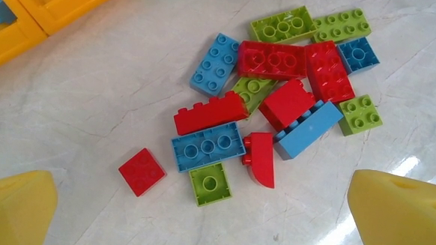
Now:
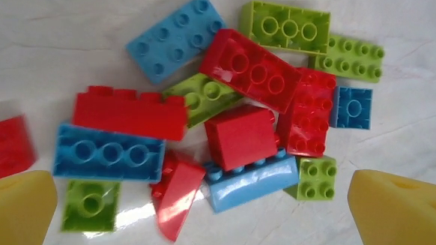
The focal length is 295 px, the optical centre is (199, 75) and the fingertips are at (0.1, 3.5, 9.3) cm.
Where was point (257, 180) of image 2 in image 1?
[310, 125]
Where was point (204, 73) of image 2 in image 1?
[241, 73]
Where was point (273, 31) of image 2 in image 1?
[273, 33]
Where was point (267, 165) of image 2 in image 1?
[312, 114]
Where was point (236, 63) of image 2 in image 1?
[257, 59]
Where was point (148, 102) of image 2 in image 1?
[215, 101]
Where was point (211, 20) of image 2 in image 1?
[231, 44]
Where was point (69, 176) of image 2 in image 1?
[188, 169]
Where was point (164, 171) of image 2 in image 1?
[245, 145]
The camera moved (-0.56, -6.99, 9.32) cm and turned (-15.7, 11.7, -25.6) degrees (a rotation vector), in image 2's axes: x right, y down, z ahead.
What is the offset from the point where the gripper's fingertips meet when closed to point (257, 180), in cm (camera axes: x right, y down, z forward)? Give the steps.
Match in image 1: (310, 125)
Lens distortion: small
Without the rotation = (310, 125) rotated by (15.7, -11.7, 25.6) degrees = (232, 73)
Disparity in y = 73 − 180 = -107 px
Pixels from centre = 73 − 75 = -2 px
Depth = (focal length × move down − pixels from centre × move ahead) ÷ disparity = (295 × (-6.99) − (-2) × 9.32) ÷ (-107) = (-2062.05 − (-18.64)) ÷ (-107) = -2043.41 ÷ (-107) = 19.1 cm
Right of the camera = (x − centre x) × depth ÷ focal length = (257 − 199) × 19.1 ÷ 295 = 3.8 cm
Down from the camera = (y − centre y) × depth ÷ focal length = (180 − 75) × 19.1 ÷ 295 = 6.8 cm
Offset = (right, down, depth) − fingertips = (3.8, 6.8, 19.1) − (0.1, 3.5, 9.3) = (3.7, 3.3, 9.8) cm
Is that point where the fingertips would close? no
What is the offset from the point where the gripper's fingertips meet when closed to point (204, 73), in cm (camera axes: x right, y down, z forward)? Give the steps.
Match in image 1: (241, 73)
Lens distortion: small
Without the rotation = (241, 73) rotated by (15.7, -11.7, 25.6) degrees = (197, -2)
Disparity in y = -2 − 73 = -75 px
Pixels from centre = -2 − 75 = -77 px
Depth = (focal length × move down − pixels from centre × move ahead) ÷ disparity = (295 × (-6.99) − (-77) × 9.32) ÷ (-75) = (-2062.05 − (-717.64)) ÷ (-75) = -1344.41 ÷ (-75) = 17.9 cm
Right of the camera = (x − centre x) × depth ÷ focal length = (204 − 199) × 17.9 ÷ 295 = 0.3 cm
Down from the camera = (y − centre y) × depth ÷ focal length = (73 − 75) × 17.9 ÷ 295 = -0.1 cm
Offset = (right, down, depth) − fingertips = (0.3, -0.1, 17.9) − (0.1, 3.5, 9.3) = (0.2, -3.6, 8.6) cm
Is that point where the fingertips would close? no
